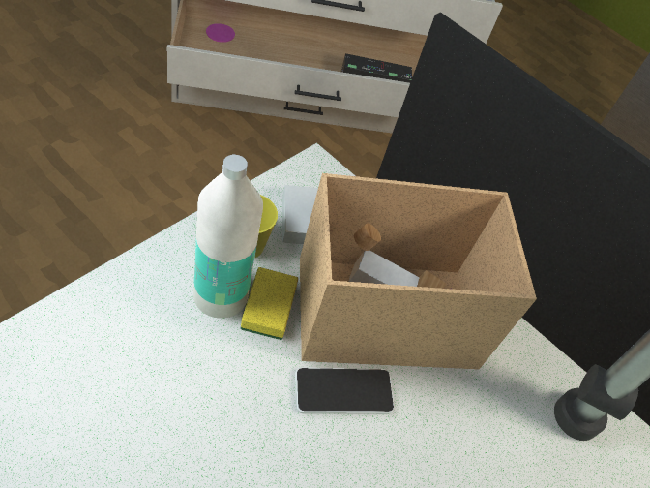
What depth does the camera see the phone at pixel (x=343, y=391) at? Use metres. Around 1.000 metres.
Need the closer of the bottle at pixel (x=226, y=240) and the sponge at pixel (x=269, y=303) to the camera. The bottle is closer.
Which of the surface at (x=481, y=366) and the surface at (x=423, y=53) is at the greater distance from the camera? The surface at (x=423, y=53) is farther.
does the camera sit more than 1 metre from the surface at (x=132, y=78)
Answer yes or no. Yes
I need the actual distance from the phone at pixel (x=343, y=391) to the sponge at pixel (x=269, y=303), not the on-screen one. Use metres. roughly 0.182 metres
